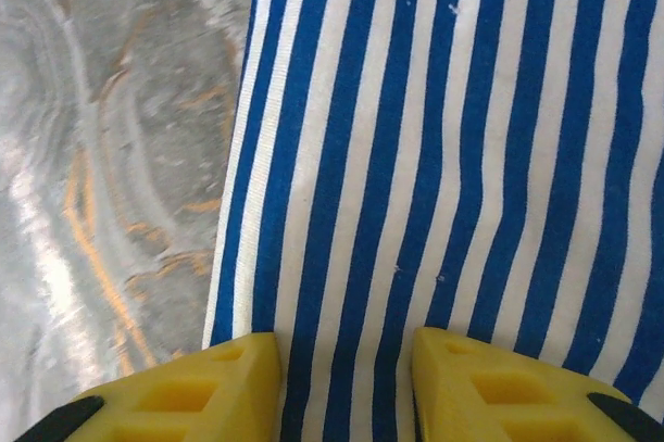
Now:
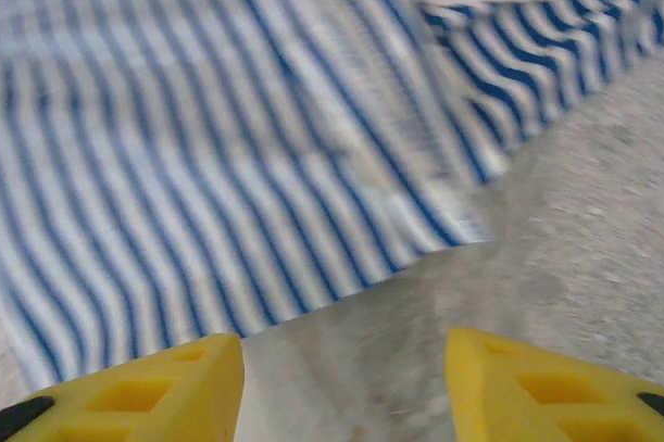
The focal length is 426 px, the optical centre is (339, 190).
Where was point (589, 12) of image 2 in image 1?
out of view
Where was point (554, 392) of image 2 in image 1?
on the gripper
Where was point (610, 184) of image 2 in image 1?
out of view
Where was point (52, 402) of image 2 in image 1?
on the gripper
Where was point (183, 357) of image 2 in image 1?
on the gripper
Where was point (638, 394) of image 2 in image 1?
on the gripper
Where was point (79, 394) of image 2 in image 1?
on the gripper
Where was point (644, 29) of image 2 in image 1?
out of view
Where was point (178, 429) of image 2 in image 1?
on the gripper
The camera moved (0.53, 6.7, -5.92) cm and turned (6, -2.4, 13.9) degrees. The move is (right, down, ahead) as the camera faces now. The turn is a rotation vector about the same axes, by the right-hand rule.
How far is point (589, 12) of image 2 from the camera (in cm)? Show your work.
Match in image 1: out of view, so can't triangulate
Depth by eye: about 15.8 cm
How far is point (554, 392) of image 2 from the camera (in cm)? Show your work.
Match in image 1: it moves with the camera, so can't triangulate
Depth by eye: about 7.2 cm
